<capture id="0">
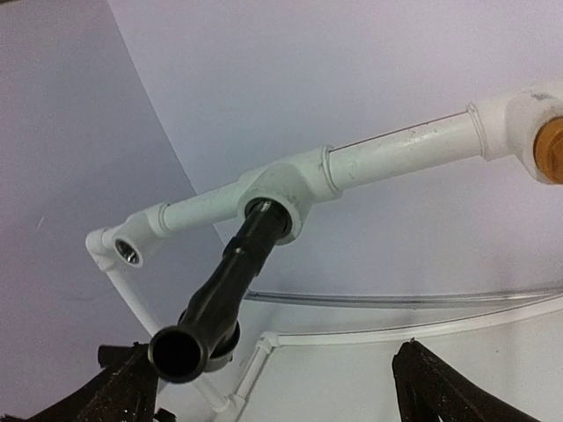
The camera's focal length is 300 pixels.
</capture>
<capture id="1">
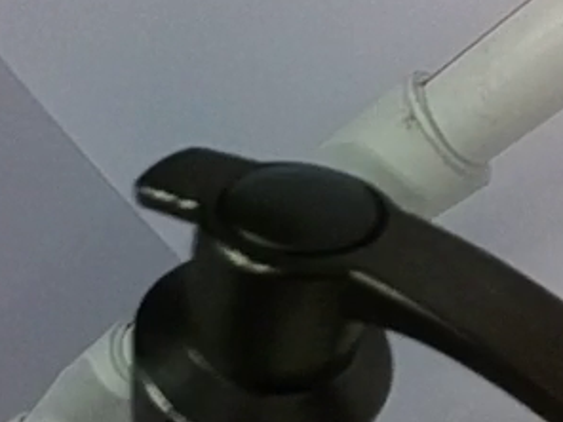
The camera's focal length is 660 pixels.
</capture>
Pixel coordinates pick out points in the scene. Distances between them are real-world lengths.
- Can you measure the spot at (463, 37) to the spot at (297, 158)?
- ~7.9 inches.
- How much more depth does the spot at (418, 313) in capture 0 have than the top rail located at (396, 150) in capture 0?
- ~14.2 inches.
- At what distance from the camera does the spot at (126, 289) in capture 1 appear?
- ~28.0 inches.
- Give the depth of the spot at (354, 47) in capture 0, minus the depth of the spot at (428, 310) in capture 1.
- 12.7 inches.
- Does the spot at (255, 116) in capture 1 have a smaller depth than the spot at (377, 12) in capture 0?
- No.
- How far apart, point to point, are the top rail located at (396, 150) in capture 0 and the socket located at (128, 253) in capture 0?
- ~8.9 inches.
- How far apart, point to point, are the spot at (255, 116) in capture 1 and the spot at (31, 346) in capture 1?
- ~12.6 inches.
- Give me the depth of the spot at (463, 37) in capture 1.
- ~18.1 inches.
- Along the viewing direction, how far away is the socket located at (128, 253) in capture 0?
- ~9.6 inches.
